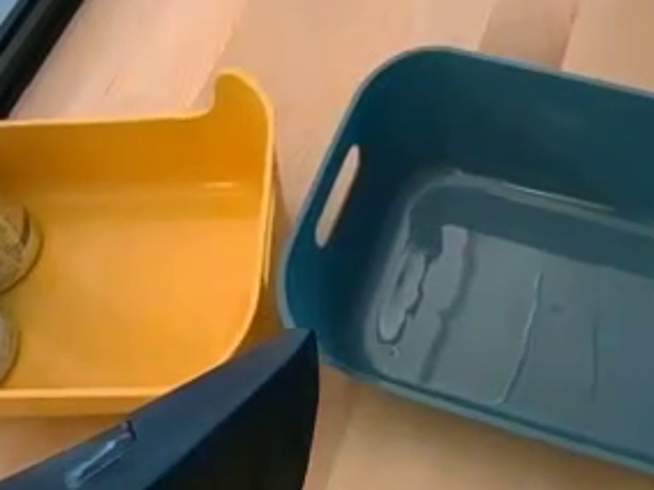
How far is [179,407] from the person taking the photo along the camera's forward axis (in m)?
0.081

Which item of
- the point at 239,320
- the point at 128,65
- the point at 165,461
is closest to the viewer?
the point at 165,461

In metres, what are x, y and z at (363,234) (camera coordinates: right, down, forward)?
(0.018, -0.005, 0.350)

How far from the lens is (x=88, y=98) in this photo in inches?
17.34

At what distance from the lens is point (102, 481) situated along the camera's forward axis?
0.067 meters

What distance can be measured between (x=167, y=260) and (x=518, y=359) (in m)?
0.177

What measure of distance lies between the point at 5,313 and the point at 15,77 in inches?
5.59

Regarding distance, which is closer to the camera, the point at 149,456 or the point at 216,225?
the point at 149,456

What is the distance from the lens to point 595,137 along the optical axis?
318 mm

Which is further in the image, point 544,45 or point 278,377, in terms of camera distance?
point 544,45

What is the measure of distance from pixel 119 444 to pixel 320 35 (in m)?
0.386

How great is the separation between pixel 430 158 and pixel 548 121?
67mm

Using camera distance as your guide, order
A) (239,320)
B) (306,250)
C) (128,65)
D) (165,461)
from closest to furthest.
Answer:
(165,461) < (306,250) < (239,320) < (128,65)

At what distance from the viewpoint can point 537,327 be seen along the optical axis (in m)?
0.335

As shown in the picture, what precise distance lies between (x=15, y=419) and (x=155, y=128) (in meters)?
0.147

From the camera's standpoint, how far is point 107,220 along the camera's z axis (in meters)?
0.401

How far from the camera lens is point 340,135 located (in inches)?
11.95

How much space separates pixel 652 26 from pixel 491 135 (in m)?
0.139

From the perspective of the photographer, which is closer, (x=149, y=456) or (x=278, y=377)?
(x=149, y=456)

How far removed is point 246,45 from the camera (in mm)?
440

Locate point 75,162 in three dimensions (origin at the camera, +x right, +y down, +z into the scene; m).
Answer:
(-0.122, -0.041, 0.391)

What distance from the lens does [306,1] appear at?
44.7cm

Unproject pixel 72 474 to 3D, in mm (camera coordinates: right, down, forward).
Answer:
(-21, 20, 68)
